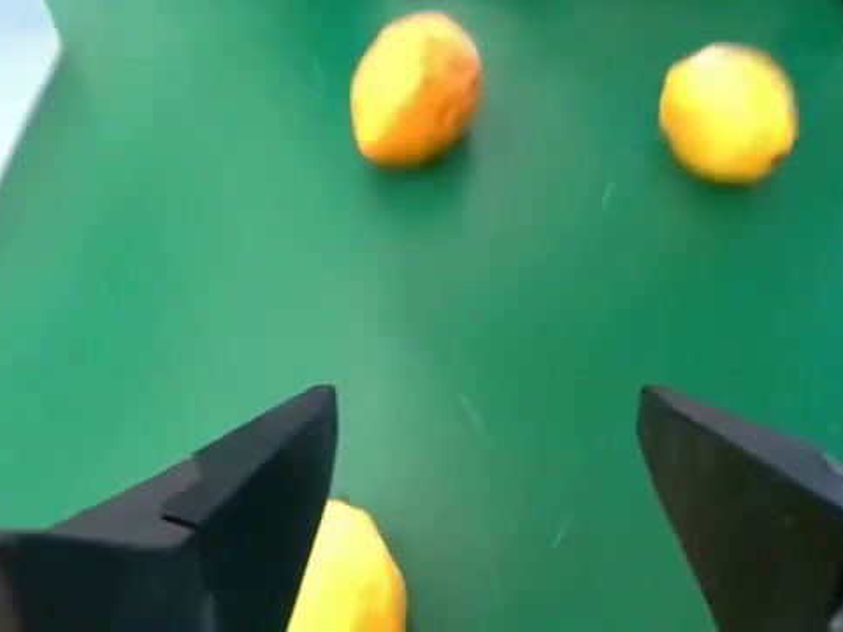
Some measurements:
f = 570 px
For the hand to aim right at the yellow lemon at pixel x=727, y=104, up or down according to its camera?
up
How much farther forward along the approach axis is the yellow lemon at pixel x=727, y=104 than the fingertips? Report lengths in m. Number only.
0.186
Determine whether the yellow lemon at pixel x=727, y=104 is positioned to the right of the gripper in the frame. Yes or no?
Yes
